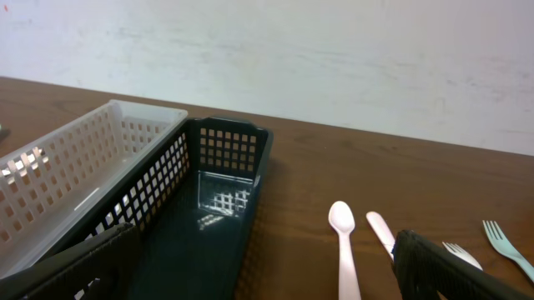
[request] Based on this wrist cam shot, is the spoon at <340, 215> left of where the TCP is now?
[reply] Nope
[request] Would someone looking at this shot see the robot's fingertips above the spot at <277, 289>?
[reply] Yep
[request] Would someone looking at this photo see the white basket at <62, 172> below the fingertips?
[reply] Nope
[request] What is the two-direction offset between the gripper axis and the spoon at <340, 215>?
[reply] 9.7 cm to the right, 15.5 cm down
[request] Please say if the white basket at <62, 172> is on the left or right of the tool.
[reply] Left
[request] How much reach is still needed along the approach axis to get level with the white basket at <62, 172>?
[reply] 20.2 cm
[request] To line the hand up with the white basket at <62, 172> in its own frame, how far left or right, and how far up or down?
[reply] 23.9 cm to the left, 8.4 cm down
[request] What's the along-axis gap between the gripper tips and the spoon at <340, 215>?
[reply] 21.4 cm
